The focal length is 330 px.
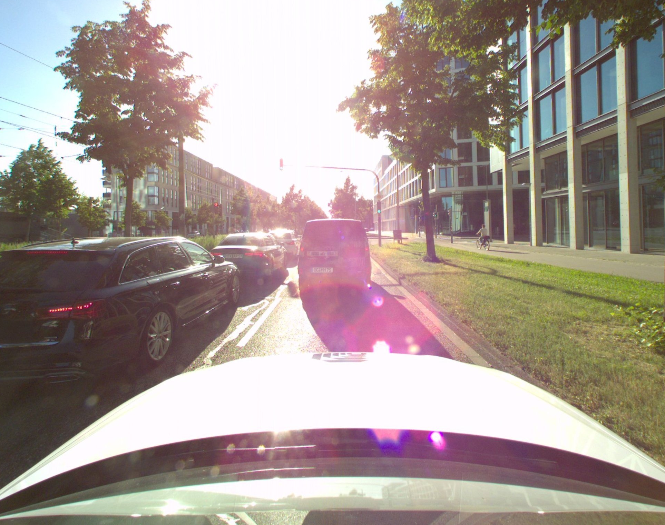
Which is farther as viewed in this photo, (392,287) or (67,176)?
(67,176)

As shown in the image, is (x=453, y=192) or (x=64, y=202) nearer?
(x=64, y=202)

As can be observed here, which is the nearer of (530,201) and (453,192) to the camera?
(530,201)

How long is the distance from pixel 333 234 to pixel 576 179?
19.6 meters

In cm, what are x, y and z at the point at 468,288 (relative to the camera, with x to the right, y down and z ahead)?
(300, 54, 743)

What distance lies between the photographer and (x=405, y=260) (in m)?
13.1

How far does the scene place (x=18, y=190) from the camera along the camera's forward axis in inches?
1262

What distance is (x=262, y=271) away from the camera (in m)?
9.25

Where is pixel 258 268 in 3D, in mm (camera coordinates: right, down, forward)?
(-1978, 139, 9169)

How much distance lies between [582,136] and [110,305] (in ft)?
80.7

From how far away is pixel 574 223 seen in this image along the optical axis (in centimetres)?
2020

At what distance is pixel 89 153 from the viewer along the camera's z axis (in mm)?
12316

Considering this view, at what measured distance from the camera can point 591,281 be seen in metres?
8.28

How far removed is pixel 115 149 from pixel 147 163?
3881 millimetres

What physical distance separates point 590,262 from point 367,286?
36.3 feet

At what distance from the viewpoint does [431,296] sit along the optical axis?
22.8ft

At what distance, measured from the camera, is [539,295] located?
22.3ft

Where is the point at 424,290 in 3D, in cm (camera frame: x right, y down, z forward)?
(203, 59, 742)

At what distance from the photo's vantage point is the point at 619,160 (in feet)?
53.7

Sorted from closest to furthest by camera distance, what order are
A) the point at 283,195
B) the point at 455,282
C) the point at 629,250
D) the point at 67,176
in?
1. the point at 455,282
2. the point at 629,250
3. the point at 67,176
4. the point at 283,195

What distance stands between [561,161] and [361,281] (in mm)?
23996

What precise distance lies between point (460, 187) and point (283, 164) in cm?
3308

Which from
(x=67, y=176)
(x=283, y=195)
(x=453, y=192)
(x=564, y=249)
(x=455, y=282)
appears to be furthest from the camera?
(x=283, y=195)
